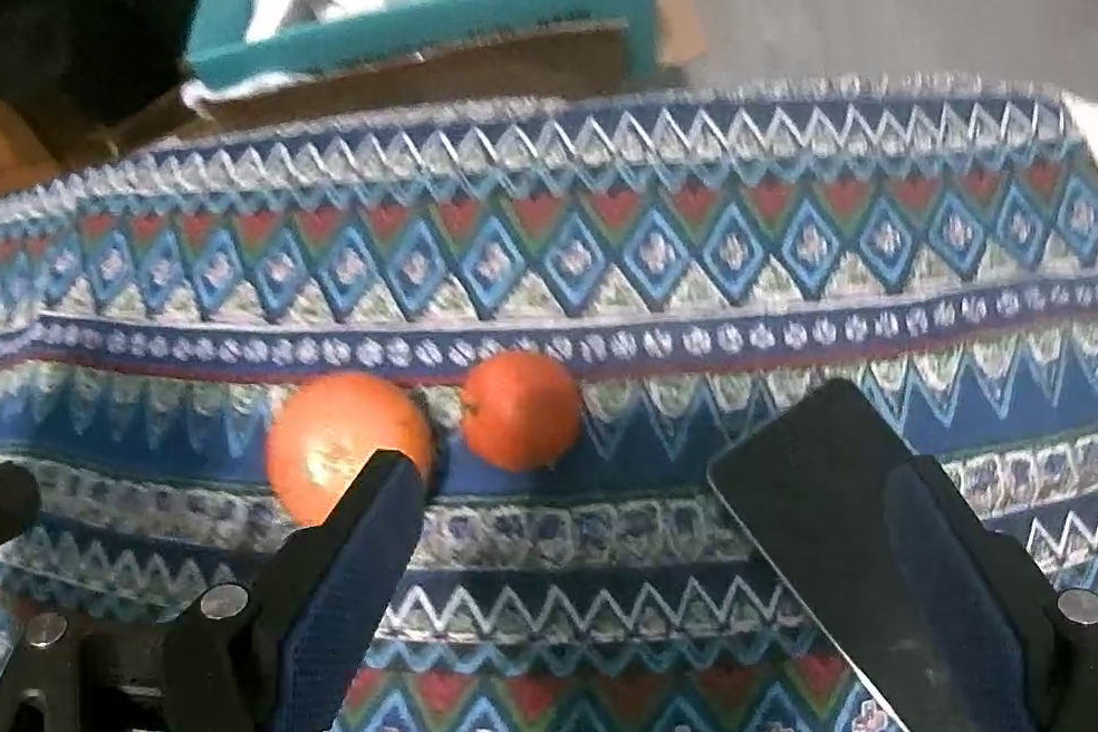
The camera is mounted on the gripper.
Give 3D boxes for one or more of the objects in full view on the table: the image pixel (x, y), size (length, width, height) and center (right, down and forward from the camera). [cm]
orange fruit: [522, 411], [4.4, 3.9, 3.6], [-0.9, 2.0, 26.5] cm

